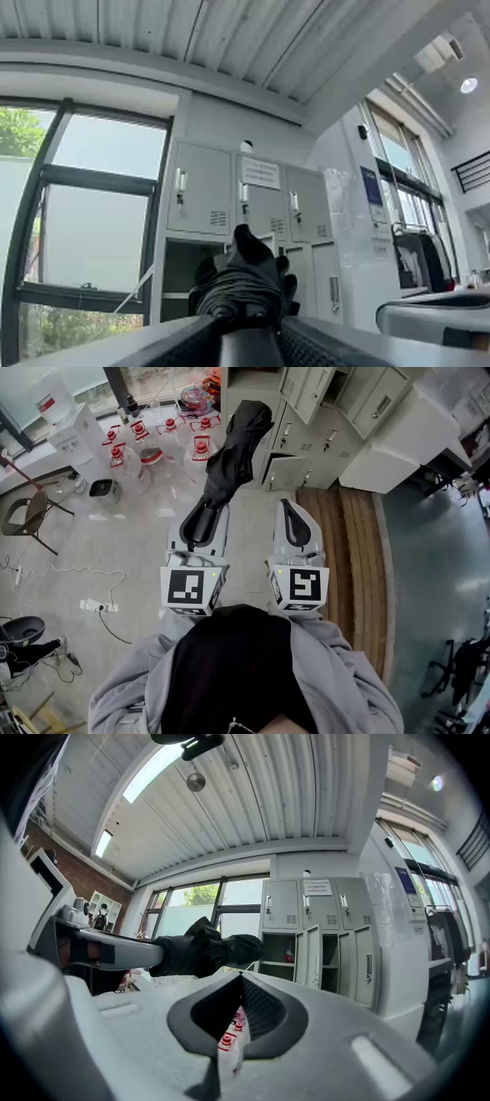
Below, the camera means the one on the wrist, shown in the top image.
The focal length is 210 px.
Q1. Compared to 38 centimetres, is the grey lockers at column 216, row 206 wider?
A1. no

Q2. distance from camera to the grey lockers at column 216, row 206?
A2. 903 millimetres

